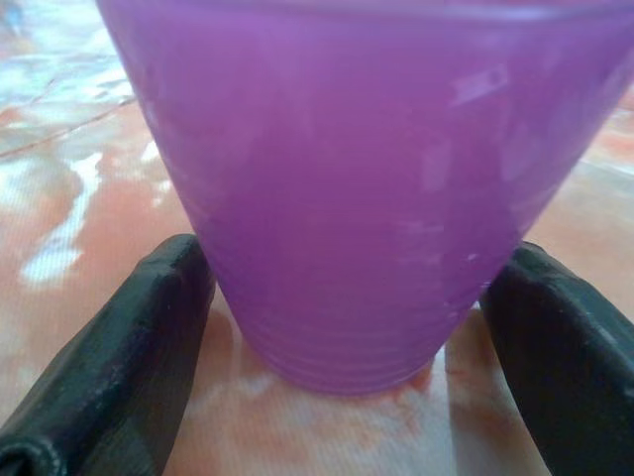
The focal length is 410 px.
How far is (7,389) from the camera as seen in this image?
90mm

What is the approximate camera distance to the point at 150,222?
0.442 feet

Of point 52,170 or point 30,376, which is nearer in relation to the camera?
point 30,376

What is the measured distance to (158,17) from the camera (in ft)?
0.170

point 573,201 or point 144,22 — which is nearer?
point 144,22

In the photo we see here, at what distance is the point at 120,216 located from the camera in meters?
0.137

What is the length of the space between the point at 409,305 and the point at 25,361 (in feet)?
0.305

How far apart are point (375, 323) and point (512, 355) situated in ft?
0.115

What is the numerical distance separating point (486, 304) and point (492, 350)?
0.042 ft

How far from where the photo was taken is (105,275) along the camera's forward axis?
11.7 cm

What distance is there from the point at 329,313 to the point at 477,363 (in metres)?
0.052

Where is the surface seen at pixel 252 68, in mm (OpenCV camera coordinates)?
(-8, -19, 47)

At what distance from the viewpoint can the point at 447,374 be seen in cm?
9.4

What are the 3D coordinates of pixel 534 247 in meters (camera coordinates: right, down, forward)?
(0.045, 0.003, 0.086)

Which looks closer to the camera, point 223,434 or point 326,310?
point 326,310

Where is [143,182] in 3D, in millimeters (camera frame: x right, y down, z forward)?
(-68, -18, 153)

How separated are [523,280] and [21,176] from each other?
179 mm

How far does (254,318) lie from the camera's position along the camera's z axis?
0.076 meters

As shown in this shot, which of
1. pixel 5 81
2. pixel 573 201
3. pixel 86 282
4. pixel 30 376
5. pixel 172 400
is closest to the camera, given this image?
pixel 172 400

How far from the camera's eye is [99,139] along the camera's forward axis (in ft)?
0.587

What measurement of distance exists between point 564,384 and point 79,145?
0.193 metres

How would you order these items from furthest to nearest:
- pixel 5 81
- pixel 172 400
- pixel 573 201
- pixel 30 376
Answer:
pixel 5 81 > pixel 573 201 > pixel 30 376 > pixel 172 400

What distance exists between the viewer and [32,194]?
14.7 cm
